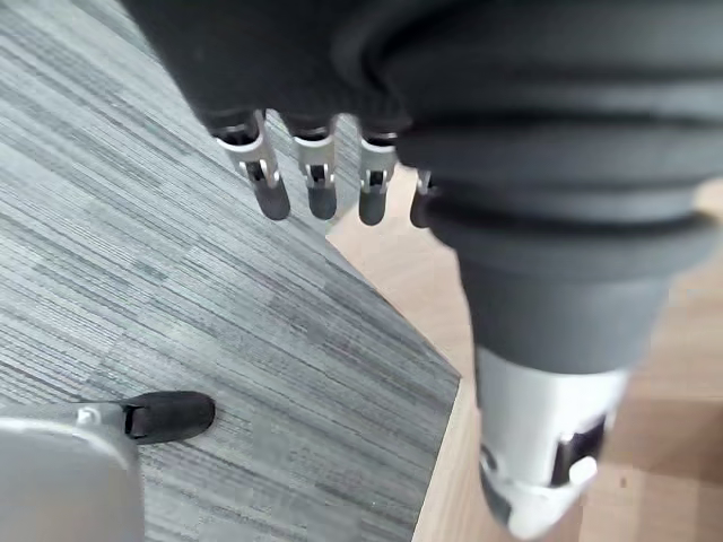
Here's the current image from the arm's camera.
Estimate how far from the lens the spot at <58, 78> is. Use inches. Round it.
Somewhere near 20 in.
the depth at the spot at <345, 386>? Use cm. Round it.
The spot at <345, 386> sits about 60 cm away.
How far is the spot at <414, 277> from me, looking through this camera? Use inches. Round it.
Somewhere near 20 in.
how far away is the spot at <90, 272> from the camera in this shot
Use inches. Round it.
That's 19 in.
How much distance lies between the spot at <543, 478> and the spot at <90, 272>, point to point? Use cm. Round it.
Around 59 cm.
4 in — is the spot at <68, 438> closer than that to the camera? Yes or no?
no
